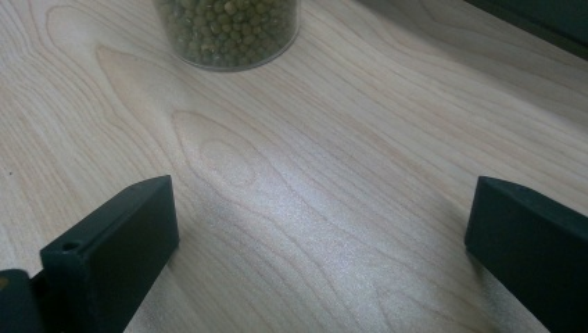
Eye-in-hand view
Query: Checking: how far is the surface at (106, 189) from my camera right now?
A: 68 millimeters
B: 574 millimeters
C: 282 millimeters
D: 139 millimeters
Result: D
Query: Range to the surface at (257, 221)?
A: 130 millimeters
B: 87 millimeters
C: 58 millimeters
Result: A
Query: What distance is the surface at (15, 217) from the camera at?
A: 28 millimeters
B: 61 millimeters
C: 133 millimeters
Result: C
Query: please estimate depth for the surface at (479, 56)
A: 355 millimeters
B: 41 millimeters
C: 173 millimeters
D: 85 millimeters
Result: C
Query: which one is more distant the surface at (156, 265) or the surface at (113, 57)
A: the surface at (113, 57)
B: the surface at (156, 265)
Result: A
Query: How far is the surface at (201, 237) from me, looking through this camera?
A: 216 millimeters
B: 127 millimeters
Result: B
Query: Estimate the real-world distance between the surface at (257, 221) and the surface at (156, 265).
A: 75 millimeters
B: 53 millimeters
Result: B
